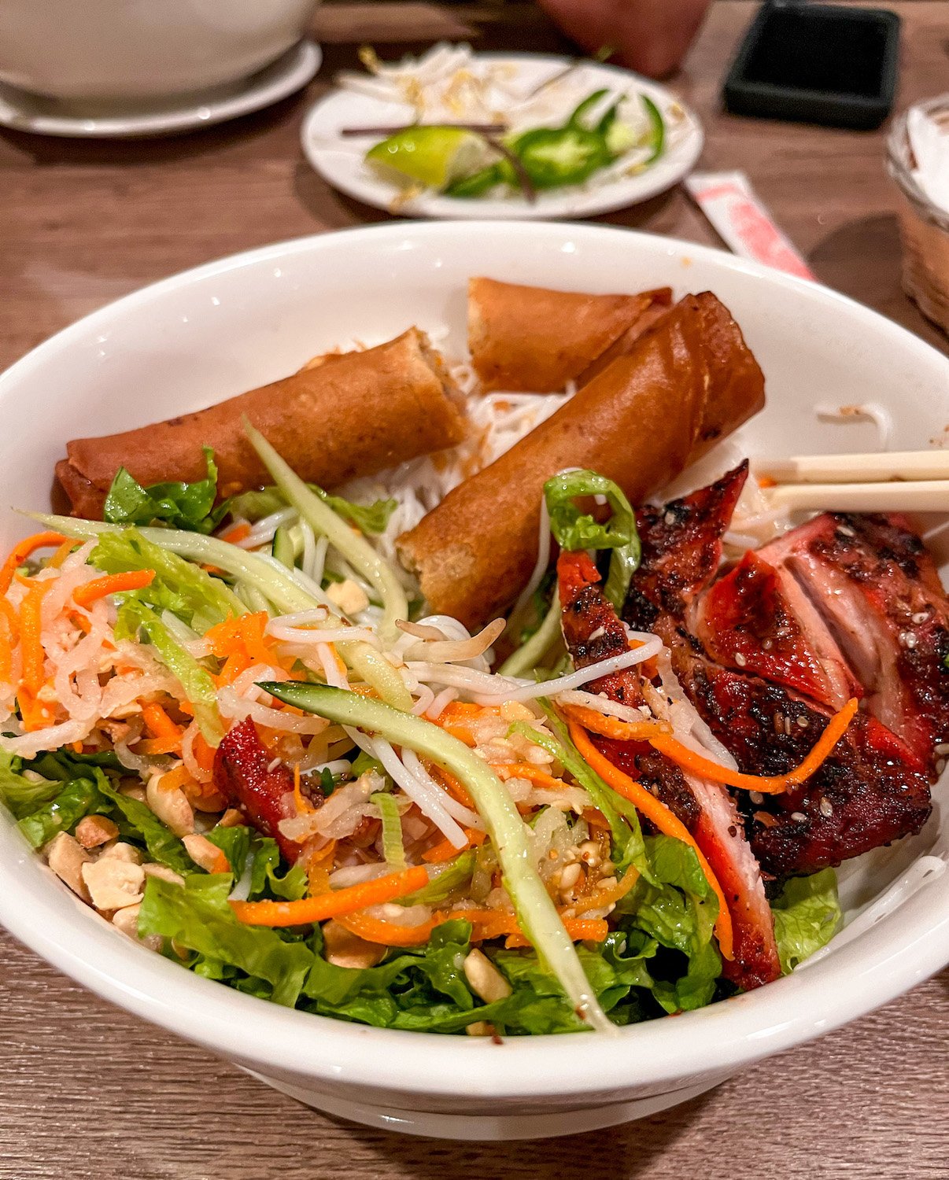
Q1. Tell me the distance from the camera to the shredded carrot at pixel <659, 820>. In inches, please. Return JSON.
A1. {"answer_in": 8.4}

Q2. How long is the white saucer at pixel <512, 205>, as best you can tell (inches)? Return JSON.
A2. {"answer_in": 6.0}

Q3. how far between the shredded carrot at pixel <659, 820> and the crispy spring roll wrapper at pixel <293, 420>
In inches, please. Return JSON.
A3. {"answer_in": 5.2}

